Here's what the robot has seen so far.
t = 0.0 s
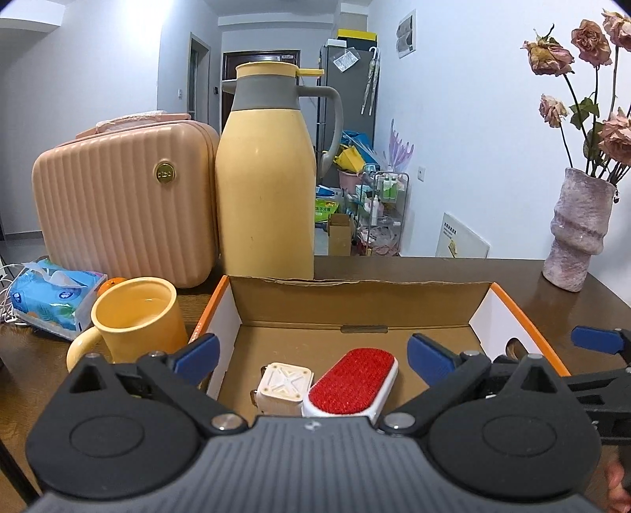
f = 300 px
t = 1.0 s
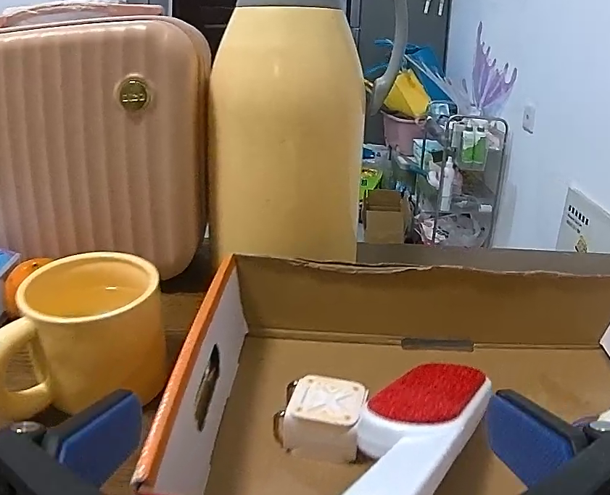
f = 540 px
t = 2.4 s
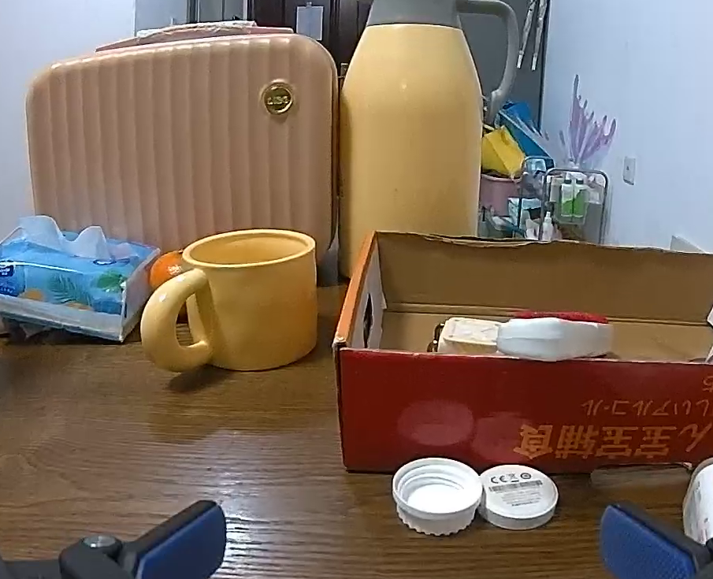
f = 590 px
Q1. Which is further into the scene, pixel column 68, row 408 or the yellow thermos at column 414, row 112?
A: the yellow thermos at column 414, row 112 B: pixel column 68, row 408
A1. A

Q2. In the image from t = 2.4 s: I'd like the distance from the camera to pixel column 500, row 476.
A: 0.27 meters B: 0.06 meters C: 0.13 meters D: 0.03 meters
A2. A

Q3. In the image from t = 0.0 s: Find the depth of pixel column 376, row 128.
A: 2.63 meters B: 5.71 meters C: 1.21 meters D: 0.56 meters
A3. A

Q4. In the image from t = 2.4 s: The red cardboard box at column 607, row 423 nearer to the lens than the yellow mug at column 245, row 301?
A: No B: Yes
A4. B

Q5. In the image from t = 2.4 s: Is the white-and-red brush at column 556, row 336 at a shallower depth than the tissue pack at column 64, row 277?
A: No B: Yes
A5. B

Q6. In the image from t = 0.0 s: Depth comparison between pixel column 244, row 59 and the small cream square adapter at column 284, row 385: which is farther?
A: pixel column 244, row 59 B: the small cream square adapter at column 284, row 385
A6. A

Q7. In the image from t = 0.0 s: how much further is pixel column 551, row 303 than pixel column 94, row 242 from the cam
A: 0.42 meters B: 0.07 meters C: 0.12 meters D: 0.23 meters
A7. B

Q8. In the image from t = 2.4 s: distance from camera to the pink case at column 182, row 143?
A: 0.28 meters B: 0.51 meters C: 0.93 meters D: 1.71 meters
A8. B

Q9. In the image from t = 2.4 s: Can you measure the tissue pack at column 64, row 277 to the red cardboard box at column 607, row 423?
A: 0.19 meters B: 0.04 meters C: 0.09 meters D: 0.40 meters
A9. D

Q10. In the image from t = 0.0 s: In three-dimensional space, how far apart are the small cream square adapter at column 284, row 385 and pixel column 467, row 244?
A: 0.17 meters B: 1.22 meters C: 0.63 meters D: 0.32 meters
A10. B

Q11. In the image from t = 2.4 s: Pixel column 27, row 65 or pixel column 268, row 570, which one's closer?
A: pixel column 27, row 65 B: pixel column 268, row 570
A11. B

